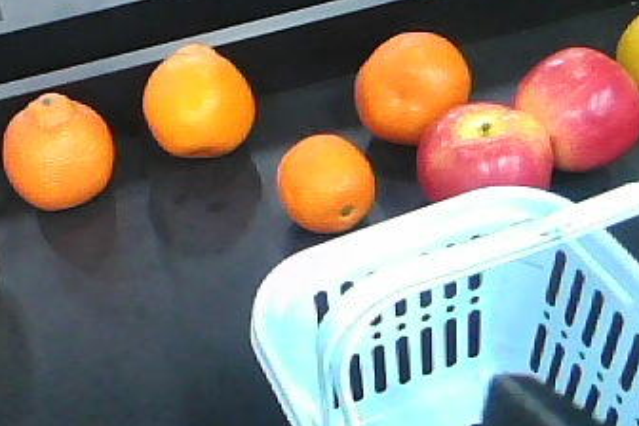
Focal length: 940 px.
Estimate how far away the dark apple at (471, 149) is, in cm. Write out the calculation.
Real size ≈ 8.9 cm
Opposite edges: (418, 156), (548, 140)
Size in pixels = √((548 − 418)² + (156 − 140)²) = 131 px
Distance from the camera = focal length × real size / size in pixels = 940 × 8.9 / 131 = 63.9 cm
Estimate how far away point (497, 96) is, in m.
0.811
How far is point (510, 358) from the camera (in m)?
0.600
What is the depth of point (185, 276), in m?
0.721
